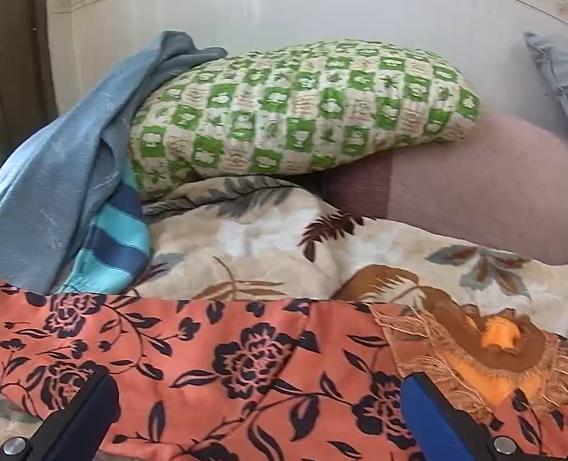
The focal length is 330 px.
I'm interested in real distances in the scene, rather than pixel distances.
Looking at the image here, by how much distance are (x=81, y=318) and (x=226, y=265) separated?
0.549 feet

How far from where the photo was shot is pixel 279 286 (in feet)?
1.144

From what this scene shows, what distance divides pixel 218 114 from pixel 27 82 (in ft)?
2.544

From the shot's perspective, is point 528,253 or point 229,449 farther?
point 528,253

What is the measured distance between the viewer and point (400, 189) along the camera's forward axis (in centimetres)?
49.0

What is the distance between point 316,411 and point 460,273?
0.284m

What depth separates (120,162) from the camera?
0.380 meters

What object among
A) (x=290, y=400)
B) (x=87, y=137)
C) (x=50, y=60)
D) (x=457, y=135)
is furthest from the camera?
(x=50, y=60)

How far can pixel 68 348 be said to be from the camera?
0.784ft

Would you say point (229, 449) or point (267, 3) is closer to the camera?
point (229, 449)

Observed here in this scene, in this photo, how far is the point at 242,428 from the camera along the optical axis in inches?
7.61

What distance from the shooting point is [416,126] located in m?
0.411

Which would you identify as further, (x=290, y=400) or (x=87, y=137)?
(x=87, y=137)

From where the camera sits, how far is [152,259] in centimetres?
36.6

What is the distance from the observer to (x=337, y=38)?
2.233 feet

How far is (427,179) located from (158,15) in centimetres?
79.9

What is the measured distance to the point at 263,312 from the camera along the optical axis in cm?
29.3

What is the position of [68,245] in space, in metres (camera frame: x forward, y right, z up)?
(0.347, -0.263, -0.010)

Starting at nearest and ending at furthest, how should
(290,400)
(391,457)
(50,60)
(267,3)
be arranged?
1. (391,457)
2. (290,400)
3. (267,3)
4. (50,60)

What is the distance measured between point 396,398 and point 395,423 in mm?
27

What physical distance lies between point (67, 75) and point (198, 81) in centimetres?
73.8

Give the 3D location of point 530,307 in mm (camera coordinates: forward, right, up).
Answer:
(329, 318, -83)

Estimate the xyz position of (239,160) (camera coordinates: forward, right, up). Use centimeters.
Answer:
(43.0, -5.7, 9.4)
